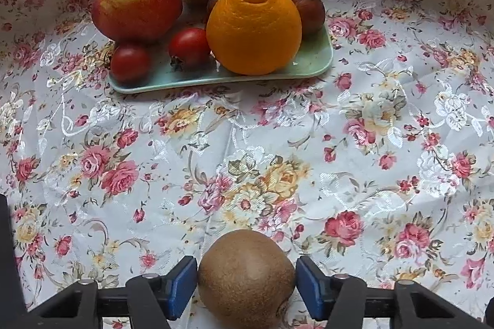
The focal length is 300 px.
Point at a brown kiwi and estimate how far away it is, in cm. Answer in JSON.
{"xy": [245, 274], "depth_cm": 14.1}
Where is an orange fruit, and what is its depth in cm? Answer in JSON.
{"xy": [254, 28], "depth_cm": 16.3}
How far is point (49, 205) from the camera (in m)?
0.195
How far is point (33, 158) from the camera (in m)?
0.208
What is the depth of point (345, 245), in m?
0.179
